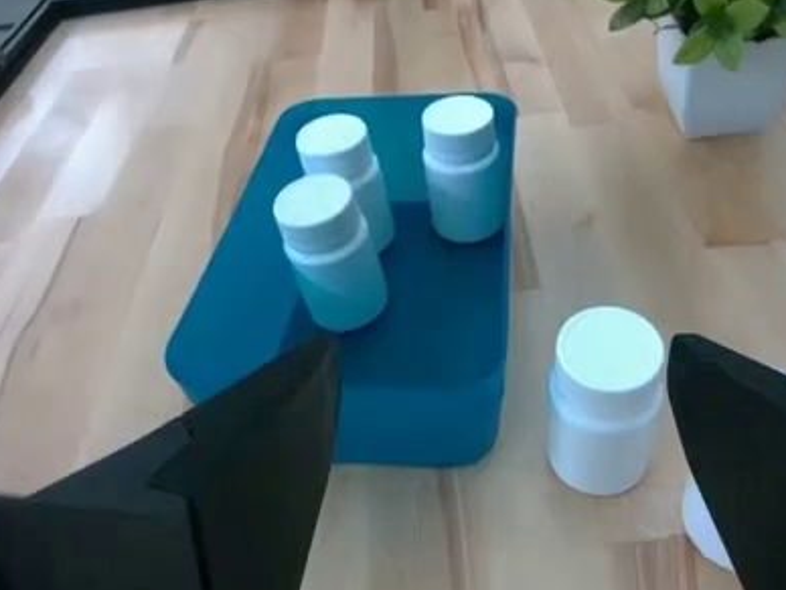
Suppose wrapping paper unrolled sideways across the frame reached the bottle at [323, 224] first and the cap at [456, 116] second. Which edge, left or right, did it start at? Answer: left
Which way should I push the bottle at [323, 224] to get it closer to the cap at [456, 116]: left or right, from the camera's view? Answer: right
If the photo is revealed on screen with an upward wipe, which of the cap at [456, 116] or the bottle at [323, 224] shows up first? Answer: the bottle
